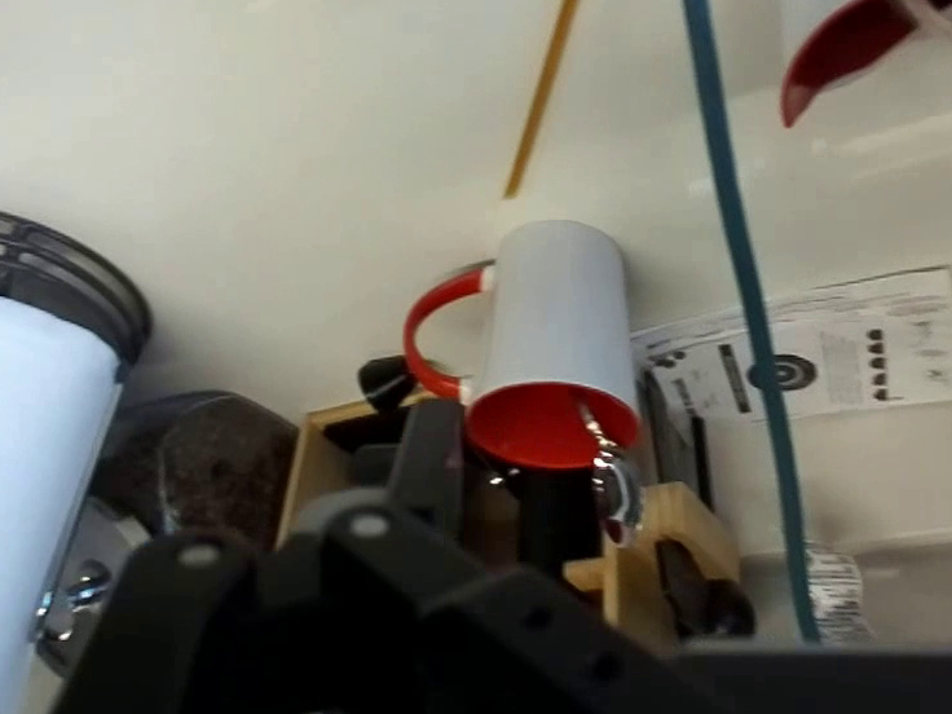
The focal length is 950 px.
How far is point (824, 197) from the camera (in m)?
0.49
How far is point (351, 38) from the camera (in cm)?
43.4
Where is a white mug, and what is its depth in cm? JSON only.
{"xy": [558, 338], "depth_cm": 47.5}
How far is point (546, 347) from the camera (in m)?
0.47
